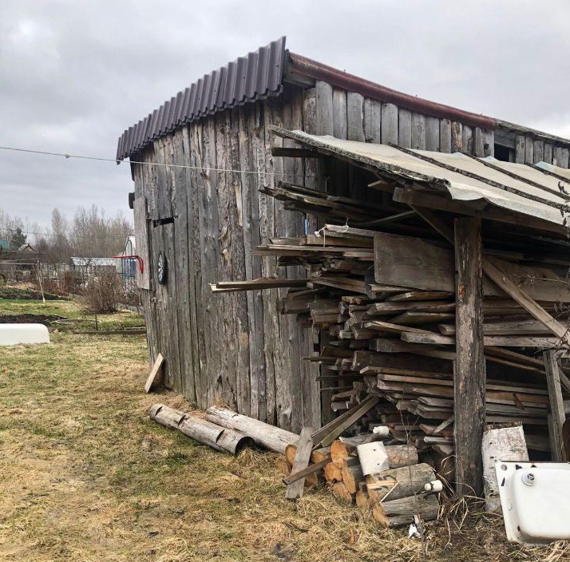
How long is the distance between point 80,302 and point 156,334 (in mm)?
12989

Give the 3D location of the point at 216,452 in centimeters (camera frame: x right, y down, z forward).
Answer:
(-75, 187, 582)

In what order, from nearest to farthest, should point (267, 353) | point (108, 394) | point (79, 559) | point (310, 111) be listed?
point (79, 559)
point (310, 111)
point (267, 353)
point (108, 394)

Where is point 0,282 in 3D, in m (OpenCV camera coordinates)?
(-15.06, 0.10, 28.19)

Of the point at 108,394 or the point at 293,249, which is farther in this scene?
the point at 108,394

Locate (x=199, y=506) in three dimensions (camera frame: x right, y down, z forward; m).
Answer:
(-0.71, 1.88, 4.43)

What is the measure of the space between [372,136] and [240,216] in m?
1.81

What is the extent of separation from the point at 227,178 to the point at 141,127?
2.72 m

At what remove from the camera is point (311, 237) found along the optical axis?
3.83 m

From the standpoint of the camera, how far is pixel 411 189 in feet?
10.9

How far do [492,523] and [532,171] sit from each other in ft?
12.5

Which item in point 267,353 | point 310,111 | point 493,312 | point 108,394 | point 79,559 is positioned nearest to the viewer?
point 79,559

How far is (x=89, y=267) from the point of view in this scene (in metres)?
32.2

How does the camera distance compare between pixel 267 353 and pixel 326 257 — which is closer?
pixel 326 257

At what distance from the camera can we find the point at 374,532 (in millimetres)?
3651

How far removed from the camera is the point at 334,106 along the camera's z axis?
506 centimetres

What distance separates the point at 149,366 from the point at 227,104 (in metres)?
5.74

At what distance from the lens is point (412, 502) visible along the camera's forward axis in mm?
3731

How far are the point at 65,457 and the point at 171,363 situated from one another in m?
2.94

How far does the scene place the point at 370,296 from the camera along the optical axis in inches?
152

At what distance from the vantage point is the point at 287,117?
5379 millimetres

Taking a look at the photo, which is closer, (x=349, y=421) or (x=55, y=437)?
(x=349, y=421)

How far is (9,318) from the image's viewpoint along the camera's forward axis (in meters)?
16.8
